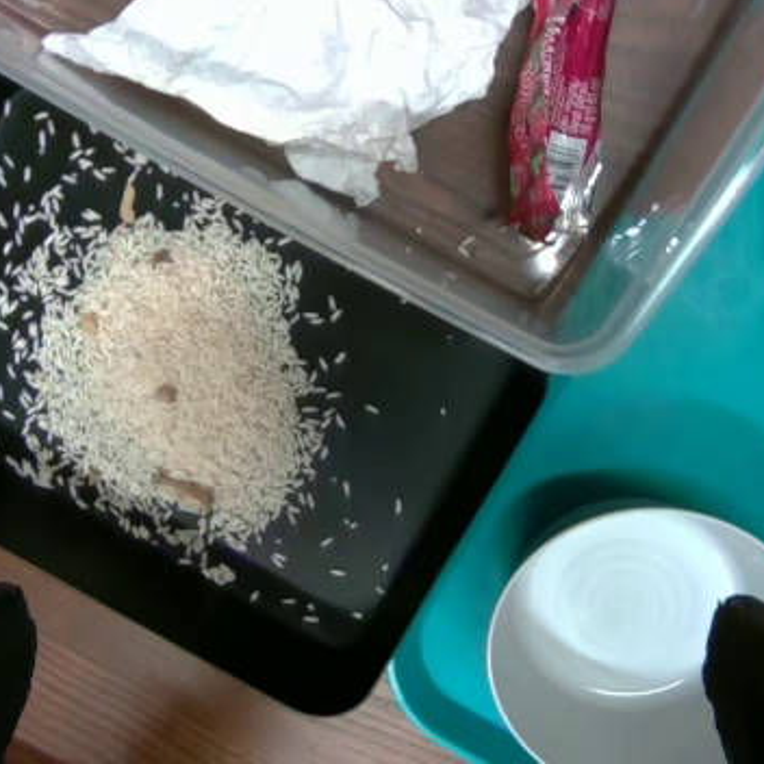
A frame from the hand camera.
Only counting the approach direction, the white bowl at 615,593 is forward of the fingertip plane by 16.0 centimeters.
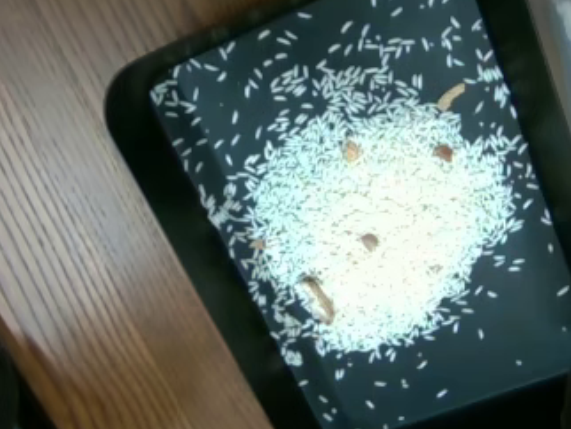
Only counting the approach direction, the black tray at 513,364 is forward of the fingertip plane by 18.0 centimeters.
